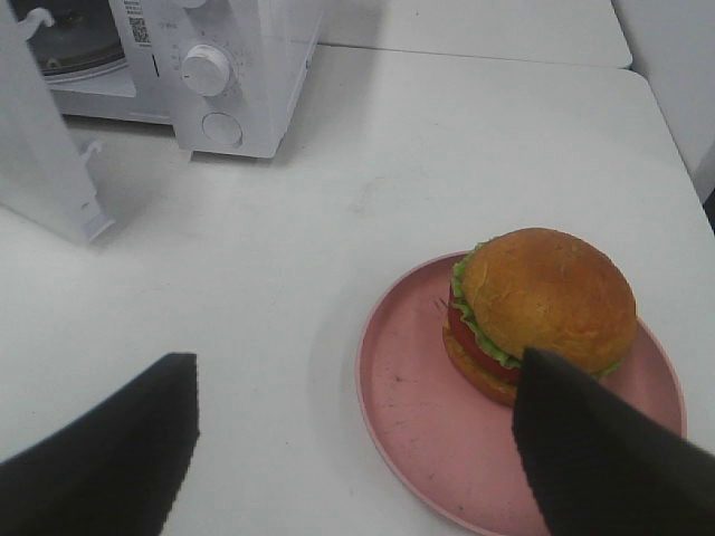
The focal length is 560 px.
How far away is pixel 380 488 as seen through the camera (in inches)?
13.73

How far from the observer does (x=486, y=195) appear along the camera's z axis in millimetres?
525

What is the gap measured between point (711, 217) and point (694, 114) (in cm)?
10.4

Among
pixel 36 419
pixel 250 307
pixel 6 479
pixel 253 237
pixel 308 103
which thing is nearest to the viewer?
pixel 6 479

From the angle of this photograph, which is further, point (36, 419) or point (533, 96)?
point (533, 96)

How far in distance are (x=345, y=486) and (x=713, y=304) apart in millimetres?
325

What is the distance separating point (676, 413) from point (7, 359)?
45.4 cm

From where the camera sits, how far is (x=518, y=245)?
353mm

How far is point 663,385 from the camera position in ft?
1.230

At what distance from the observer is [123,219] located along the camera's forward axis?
0.492m

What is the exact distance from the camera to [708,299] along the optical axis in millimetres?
453

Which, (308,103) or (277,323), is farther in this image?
(308,103)

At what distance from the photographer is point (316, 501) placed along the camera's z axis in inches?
13.50

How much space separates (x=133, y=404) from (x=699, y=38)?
2.110 feet

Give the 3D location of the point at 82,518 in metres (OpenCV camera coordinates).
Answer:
(-0.035, 0.034, 0.071)

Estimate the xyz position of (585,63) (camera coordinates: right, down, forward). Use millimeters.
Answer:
(277, -223, 683)

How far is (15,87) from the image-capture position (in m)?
0.346

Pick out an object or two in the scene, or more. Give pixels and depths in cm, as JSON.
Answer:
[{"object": "burger", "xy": [542, 296], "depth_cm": 32.5}, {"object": "round pink plate", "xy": [409, 420], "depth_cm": 37.3}]
